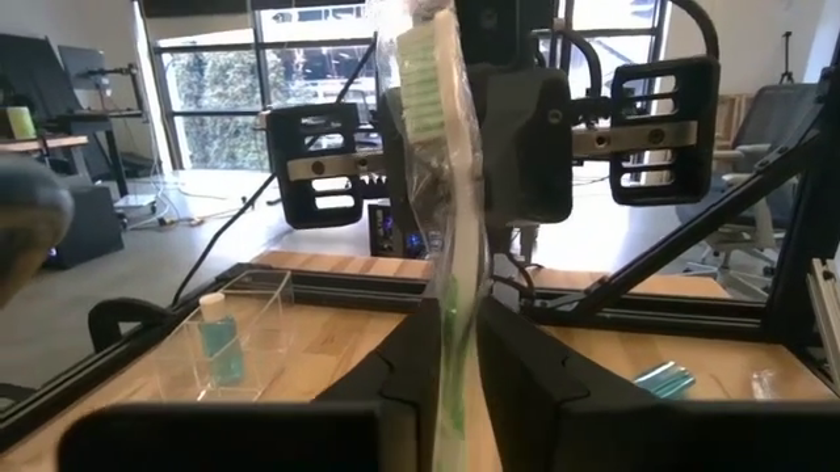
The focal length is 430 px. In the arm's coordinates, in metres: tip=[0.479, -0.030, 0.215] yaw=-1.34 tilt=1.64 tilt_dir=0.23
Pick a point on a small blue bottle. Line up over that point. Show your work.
Small blue bottle: at (217, 327)
Where the gripper would land: (462, 314)
Offset right in the image ≈ -0.206 m
Offset up in the image ≈ 0.259 m (measured in the arm's xy plane; from this camera angle, the point appears below the landing spot)
Image right, in the arm's axes = (cos(yaw), sin(yaw)) = (cos(-1.34), sin(-1.34)) = (0.229, -0.973)
Image up, in the arm's axes = (-sin(yaw), cos(yaw)) = (0.973, 0.229)
Move = offset right · image right + offset up · image up = -0.206 · (0.229, -0.973) + 0.259 · (0.973, 0.229) = (0.205, 0.260) m
New position = tip + move = (0.479, -0.030) + (0.205, 0.260) = (0.684, 0.230) m
Length of the move = √(0.205² + 0.260²) = 0.331 m
Lined up before the move (within 0.02 m)? 0.331 ≥ 0.02, so no
